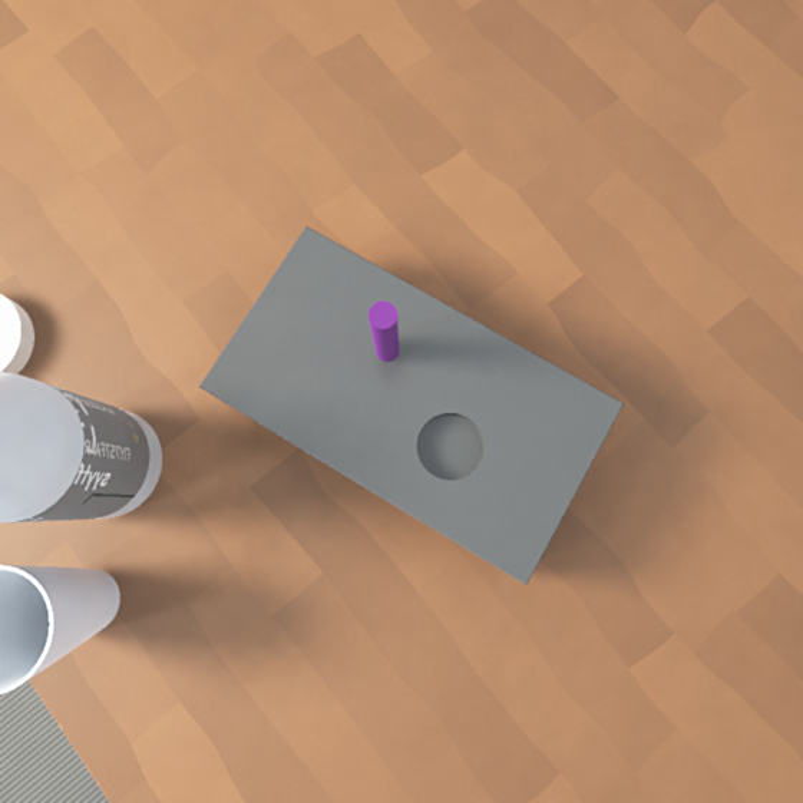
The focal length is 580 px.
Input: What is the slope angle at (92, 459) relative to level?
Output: Roughly 90°.
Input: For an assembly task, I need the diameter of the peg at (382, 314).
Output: Roughly 1.1 centimetres.
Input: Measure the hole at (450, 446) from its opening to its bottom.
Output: Roughly 0.7 centimetres.
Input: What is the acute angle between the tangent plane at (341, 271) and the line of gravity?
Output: Roughly 90°.
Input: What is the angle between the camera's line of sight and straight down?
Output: Roughly 10°.
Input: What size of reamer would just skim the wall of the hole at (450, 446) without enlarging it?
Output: Roughly 3.0 centimetres.
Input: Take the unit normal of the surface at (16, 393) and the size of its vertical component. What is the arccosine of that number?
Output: Roughly 58°.
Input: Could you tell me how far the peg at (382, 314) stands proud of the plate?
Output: Roughly 4.9 centimetres.
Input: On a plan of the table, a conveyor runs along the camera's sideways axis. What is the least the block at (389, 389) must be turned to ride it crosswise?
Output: Roughly 56°.
